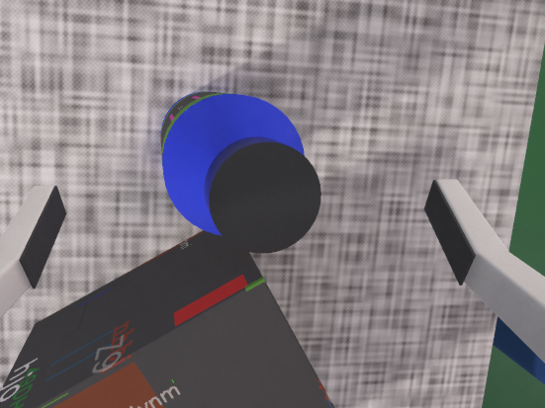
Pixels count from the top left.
1. how far is the hand from the bottle located at <244, 177> at the finger tips
around 0.5 centimetres
2. Tell me the sideways distance I'd have to cover to line up with the box located at <169, 341>.
2.8 centimetres to the left
3. What's the horizontal offset of the spot at <124, 40> from the tool tip in this view?
6.4 centimetres to the left
4. How far forward, along the gripper's axis, is the box located at <169, 341> from the tips of the jaws?
around 1.7 centimetres
